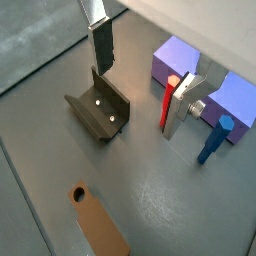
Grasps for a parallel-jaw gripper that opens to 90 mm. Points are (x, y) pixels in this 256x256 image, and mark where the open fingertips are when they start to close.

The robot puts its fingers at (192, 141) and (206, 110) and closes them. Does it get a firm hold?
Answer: No

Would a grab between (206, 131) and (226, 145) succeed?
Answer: Yes

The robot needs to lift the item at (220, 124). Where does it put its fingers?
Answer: [[205, 125], [228, 147]]

